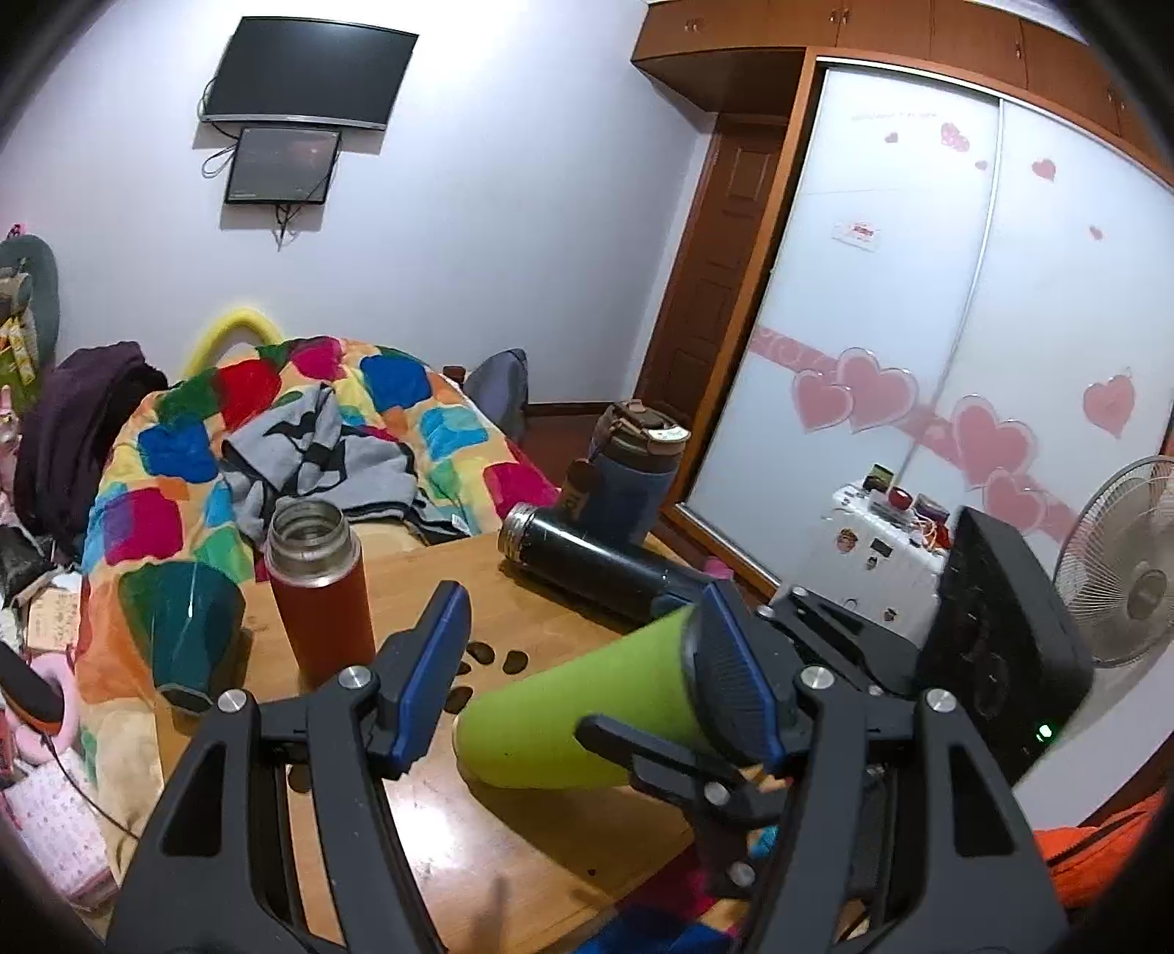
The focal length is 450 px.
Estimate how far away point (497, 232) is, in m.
1.813
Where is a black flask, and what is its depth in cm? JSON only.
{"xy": [602, 565], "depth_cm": 37.4}
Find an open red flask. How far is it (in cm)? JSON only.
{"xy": [322, 587], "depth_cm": 20.6}
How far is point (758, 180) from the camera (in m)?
1.942
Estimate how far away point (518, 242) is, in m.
1.906
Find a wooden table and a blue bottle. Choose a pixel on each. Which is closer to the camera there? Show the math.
Wooden table: at (513, 829), depth ≈ 20.3 cm
Blue bottle: at (630, 470), depth ≈ 38.8 cm
Comparison: 20.3 < 38.8
Closer: wooden table
